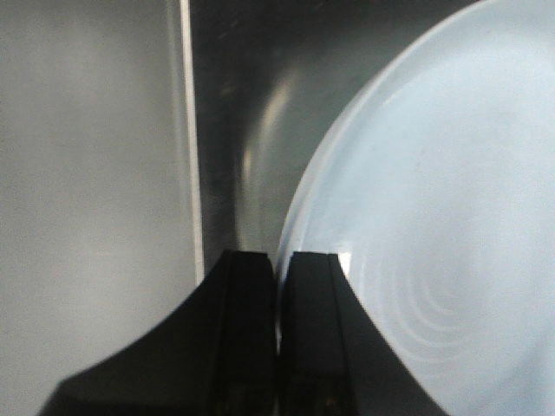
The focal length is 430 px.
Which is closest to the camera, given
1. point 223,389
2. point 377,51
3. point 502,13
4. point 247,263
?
point 223,389

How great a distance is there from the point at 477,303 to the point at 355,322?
10.2 centimetres

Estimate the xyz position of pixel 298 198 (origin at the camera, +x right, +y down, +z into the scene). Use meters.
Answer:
(0.009, 0.003, 0.125)

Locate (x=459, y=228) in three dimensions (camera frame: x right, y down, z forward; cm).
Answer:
(7.0, 1.4, 15.6)

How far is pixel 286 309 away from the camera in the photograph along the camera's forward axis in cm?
9.1

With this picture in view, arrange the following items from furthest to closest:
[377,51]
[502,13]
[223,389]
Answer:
[377,51] → [502,13] → [223,389]

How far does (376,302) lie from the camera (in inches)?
5.88

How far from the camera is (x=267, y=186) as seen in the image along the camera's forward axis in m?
0.160

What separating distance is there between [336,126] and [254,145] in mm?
37

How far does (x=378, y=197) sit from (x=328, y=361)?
8.0 centimetres

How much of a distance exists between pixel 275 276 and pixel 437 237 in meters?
0.077

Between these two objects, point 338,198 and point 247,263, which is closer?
point 247,263

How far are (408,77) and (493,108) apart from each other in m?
0.037

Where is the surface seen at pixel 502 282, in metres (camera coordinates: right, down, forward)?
(0.091, 0.036, 0.166)

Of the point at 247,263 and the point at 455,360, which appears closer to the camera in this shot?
the point at 247,263

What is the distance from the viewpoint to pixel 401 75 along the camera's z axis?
0.442 ft

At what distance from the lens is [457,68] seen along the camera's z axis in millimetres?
141

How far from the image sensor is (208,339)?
7.5 centimetres

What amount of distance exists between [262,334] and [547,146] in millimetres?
138

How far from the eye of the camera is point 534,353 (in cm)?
17.7

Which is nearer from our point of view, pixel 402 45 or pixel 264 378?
pixel 264 378

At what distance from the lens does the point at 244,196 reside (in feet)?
0.522

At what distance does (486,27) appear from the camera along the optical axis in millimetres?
137
